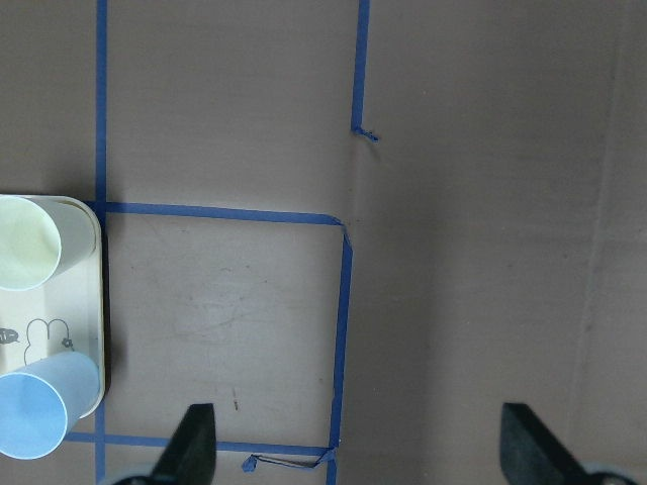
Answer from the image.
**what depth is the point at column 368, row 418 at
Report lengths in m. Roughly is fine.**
0.48 m

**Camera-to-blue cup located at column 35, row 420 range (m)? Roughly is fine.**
0.43 m

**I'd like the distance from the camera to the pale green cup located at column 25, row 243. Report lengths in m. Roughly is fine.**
0.45 m

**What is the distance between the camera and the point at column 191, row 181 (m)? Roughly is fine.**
0.45 m

